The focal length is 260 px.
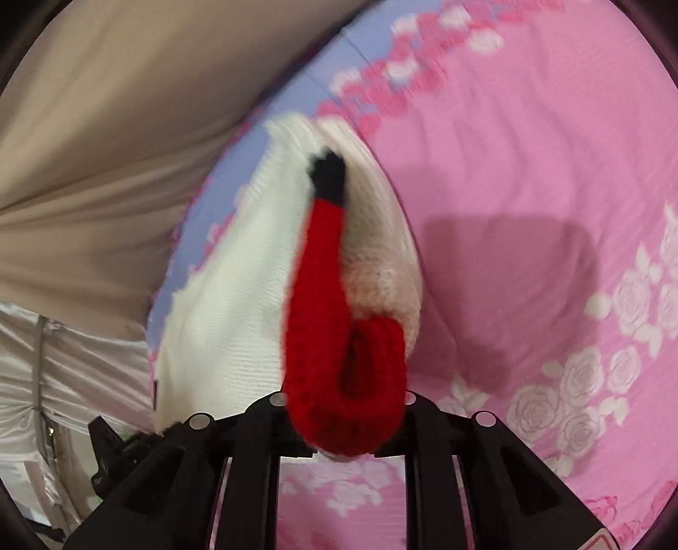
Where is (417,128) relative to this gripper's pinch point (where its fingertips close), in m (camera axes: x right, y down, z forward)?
(0.050, -0.139, 0.017)

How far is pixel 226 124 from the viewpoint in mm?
380

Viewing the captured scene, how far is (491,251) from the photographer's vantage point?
0.359ft

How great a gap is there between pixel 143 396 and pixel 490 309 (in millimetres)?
970

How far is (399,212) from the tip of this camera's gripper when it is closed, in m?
0.083

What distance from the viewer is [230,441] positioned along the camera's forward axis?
0.064m

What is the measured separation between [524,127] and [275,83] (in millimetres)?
399

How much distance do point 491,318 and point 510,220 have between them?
0.048 m

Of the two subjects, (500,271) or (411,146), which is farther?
(411,146)

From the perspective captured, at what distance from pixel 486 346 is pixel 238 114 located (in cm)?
48.9

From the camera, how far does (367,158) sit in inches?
6.24

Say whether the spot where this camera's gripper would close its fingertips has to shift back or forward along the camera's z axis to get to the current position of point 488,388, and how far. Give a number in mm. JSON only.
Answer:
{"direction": "back", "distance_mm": 31}

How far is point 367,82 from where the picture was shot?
18.3 centimetres

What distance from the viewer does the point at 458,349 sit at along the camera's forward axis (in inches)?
4.43

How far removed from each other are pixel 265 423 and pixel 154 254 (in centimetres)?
70.5

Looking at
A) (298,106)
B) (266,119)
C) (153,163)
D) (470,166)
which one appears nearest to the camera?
(470,166)

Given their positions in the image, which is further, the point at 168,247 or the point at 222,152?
the point at 168,247

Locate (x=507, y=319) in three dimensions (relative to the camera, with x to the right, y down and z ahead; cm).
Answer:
(7.5, 1.6, 10.0)

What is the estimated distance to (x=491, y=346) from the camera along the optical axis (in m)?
0.102

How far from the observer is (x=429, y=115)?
0.461ft

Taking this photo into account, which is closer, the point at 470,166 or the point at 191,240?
the point at 470,166

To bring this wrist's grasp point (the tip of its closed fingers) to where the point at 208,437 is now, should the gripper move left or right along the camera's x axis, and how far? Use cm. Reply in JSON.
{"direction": "left", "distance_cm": 3.9}

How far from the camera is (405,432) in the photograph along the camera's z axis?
0.069 m

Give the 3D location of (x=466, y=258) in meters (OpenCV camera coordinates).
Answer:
(0.061, -0.012, 0.117)

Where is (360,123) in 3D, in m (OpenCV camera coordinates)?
(0.016, -0.128, 0.182)

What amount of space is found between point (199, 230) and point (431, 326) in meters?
0.422

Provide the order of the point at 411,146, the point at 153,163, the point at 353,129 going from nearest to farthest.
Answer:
the point at 411,146, the point at 353,129, the point at 153,163
